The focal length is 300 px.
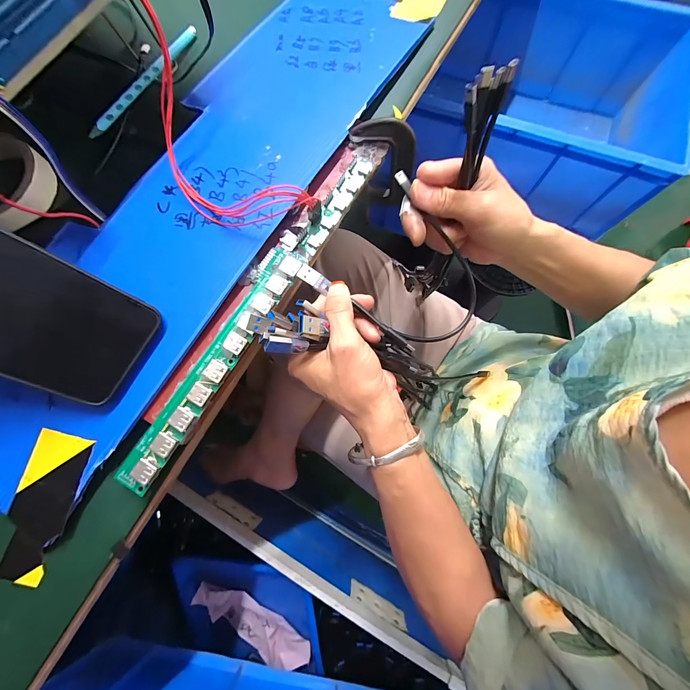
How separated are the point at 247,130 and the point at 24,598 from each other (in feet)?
1.251

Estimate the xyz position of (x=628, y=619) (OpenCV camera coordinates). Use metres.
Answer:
(0.132, 0.128, 0.141)

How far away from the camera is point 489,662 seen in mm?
189

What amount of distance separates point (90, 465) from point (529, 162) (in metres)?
0.656

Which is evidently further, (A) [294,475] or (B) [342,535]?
(B) [342,535]

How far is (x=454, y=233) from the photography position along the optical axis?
240 millimetres

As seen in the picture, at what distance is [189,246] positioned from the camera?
24.1 centimetres

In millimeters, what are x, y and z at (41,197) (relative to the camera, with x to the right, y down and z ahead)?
(-261, -126, 261)

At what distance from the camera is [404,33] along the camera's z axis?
30.5cm

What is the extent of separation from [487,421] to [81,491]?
35.8 centimetres

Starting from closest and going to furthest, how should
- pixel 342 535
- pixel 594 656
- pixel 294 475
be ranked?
pixel 594 656
pixel 294 475
pixel 342 535

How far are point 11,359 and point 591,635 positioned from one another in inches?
14.00

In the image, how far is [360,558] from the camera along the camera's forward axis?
55.7cm

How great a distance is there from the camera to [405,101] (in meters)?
0.302

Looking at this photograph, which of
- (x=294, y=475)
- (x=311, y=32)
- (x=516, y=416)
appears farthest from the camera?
(x=294, y=475)

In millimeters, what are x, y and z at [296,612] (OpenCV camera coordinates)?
(-76, 420, 475)

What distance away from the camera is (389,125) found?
25.2cm

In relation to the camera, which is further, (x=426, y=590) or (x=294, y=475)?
(x=294, y=475)

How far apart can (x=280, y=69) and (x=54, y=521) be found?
410mm

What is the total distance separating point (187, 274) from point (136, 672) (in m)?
0.477

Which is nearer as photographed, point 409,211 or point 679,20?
point 409,211

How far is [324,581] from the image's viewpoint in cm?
42.7

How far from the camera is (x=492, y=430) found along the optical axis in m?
0.325
